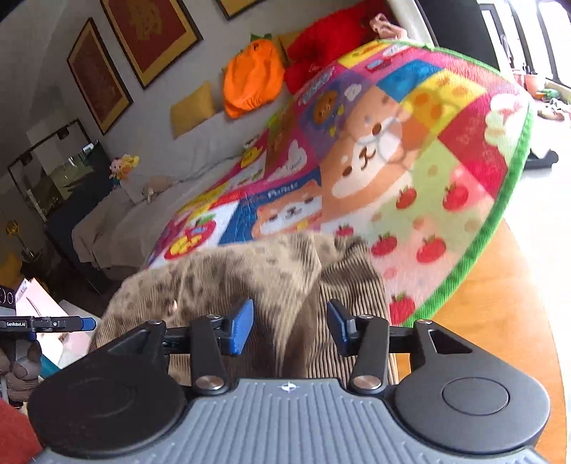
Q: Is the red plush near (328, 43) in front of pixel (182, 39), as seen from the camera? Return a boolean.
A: True
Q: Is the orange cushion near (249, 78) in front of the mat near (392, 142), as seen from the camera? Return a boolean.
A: False
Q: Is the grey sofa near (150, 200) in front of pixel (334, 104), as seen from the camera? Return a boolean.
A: False
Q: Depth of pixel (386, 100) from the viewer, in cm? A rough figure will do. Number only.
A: 35
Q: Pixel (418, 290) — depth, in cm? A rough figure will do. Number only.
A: 20
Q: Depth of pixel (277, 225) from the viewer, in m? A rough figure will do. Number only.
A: 0.41
